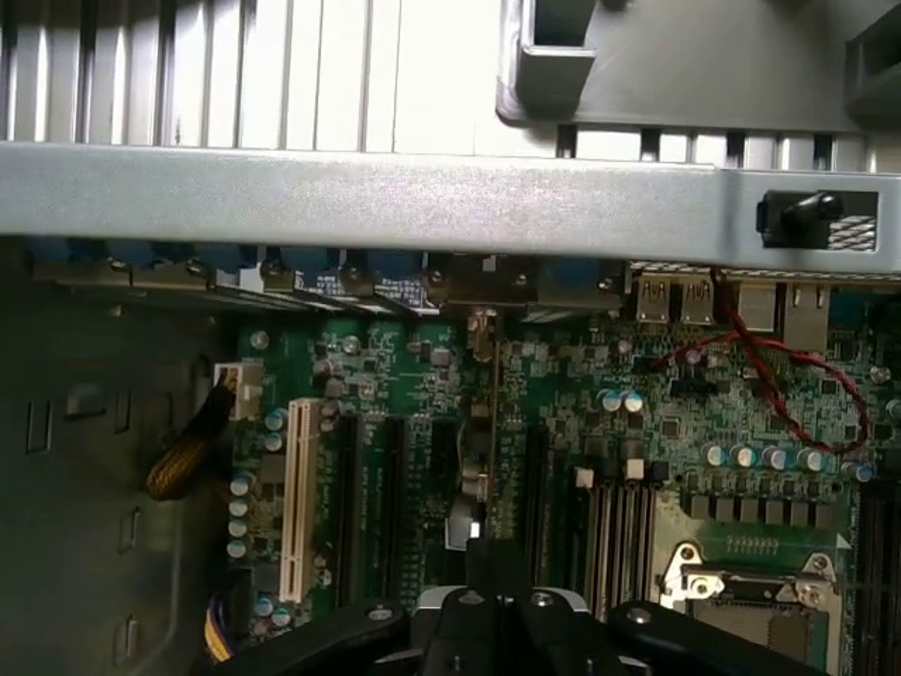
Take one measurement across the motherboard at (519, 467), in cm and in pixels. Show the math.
Actual span ≈ 27.7 cm
Opposite edges: (234, 452), (866, 486)
Span in pixels = √((866 − 234)² + (486 − 452)²) = 633 px
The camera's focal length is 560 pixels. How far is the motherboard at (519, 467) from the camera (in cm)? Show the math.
Depth = focal length × actual span ÷ span in pixels = 560 × 27.7 ÷ 633 = 24.5 cm
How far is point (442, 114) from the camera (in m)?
0.266
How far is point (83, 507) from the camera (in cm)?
16.9
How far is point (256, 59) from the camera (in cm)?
27.2
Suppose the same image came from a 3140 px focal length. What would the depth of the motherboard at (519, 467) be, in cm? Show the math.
Depth = focal length × actual span ÷ span in pixels = 3140 × 27.7 ÷ 633 = 137.4 cm
